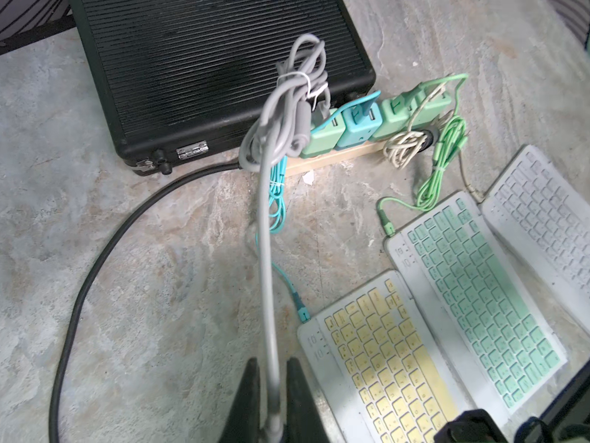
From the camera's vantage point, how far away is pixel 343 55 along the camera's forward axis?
11.63 inches

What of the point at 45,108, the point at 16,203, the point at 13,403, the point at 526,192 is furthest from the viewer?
the point at 526,192

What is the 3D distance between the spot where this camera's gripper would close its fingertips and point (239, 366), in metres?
0.206

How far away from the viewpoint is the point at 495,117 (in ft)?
1.362

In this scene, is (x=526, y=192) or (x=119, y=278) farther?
(x=526, y=192)

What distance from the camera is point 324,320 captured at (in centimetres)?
29.5

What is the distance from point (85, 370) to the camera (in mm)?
233

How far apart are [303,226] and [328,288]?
0.252 feet

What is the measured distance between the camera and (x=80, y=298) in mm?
230

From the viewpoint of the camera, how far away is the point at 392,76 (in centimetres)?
38.7

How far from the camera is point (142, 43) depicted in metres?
0.244

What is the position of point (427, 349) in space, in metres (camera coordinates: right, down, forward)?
(0.161, 0.147, 0.317)

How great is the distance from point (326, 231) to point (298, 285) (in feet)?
0.237

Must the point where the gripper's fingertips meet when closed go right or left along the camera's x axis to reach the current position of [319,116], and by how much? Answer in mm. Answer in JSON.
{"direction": "right", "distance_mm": 30}

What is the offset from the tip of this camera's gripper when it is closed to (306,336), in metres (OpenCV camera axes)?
(0.020, 0.073, 0.193)

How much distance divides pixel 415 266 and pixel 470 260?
8.2 centimetres

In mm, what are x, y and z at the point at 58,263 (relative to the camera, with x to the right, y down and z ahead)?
(-254, 42, 244)

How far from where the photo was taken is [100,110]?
0.924 ft

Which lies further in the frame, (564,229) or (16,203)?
(564,229)

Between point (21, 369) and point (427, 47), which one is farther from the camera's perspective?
point (427, 47)

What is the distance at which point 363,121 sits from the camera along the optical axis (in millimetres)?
265

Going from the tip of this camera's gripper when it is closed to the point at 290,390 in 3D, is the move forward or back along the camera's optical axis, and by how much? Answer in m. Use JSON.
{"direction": "back", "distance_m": 0.019}

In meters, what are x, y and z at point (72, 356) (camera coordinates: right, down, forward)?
(-0.229, 0.129, 0.232)

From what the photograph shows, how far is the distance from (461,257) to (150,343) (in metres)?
0.395

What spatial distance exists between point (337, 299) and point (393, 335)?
0.079 metres

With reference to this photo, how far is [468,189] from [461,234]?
6.6 cm

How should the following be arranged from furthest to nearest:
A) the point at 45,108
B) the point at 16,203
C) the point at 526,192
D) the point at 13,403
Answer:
the point at 526,192 > the point at 45,108 > the point at 16,203 > the point at 13,403
